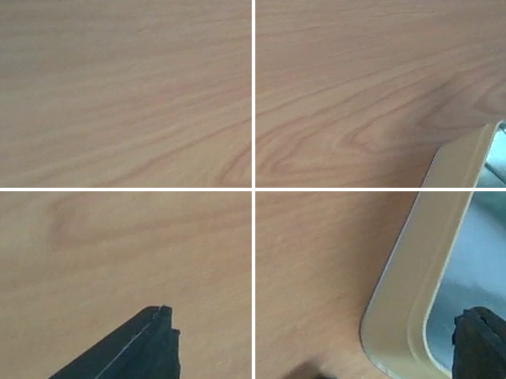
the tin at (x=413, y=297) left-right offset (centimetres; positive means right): 5.5
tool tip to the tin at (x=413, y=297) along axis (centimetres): 14.3
